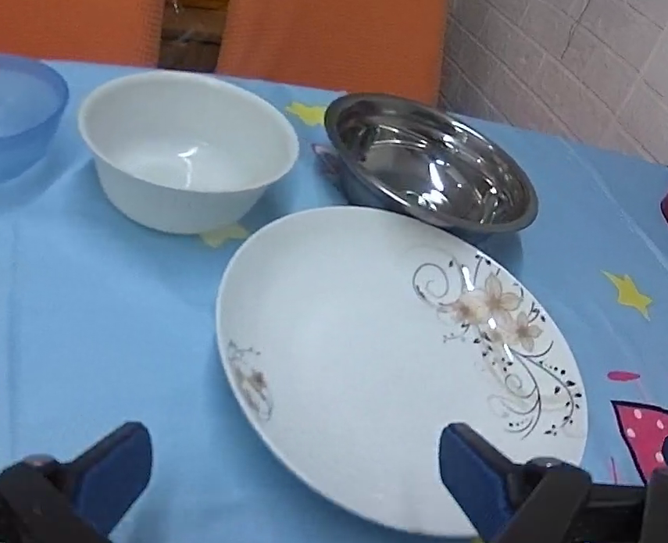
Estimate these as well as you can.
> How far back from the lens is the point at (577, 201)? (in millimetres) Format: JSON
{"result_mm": 489}
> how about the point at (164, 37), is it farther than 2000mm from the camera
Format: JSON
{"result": false}
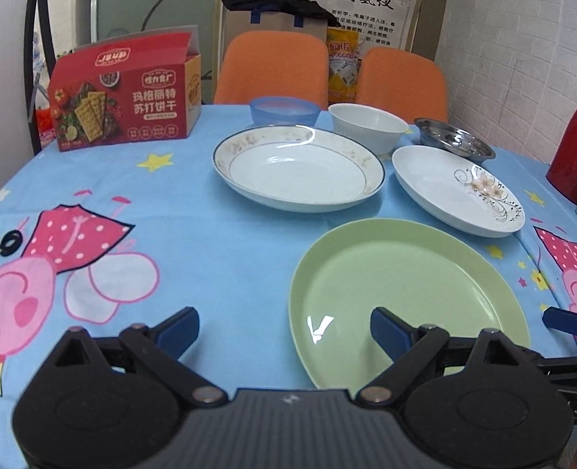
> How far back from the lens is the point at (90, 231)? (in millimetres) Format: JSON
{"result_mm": 212}
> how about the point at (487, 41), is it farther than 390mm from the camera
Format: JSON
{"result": true}
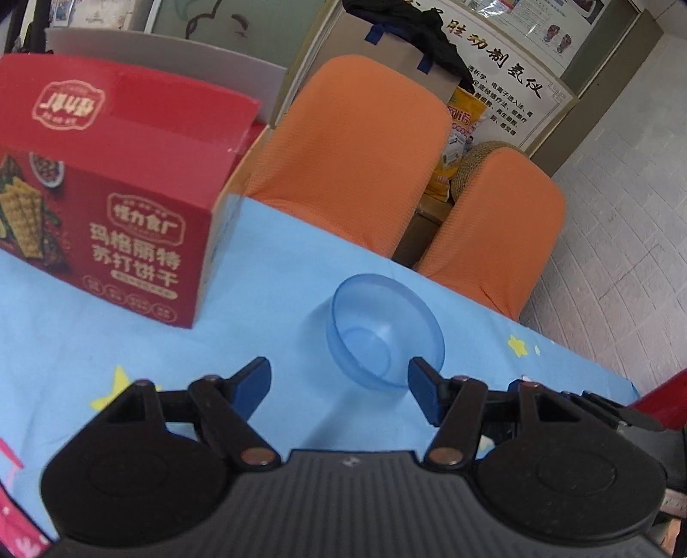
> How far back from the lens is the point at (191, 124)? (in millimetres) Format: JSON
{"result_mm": 123}
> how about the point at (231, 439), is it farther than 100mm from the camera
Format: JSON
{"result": false}
